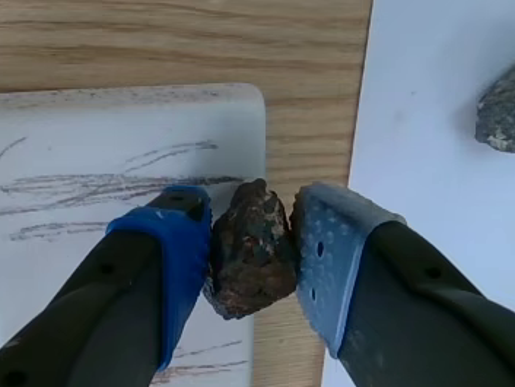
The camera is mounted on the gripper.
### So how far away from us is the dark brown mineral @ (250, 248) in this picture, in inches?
5.0 in.

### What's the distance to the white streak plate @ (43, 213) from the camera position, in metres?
0.115 m.

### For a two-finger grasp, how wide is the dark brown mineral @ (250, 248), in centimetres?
1.9 cm.

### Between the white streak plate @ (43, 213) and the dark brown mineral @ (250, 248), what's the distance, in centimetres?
4.5 cm.

